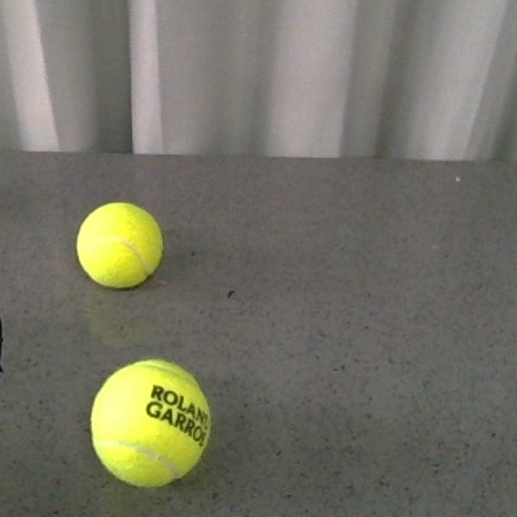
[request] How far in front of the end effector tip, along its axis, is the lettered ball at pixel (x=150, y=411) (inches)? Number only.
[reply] 6.2
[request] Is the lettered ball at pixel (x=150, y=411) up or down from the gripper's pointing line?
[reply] down
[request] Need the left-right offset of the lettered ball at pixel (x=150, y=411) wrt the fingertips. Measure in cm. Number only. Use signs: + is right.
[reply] -3.7
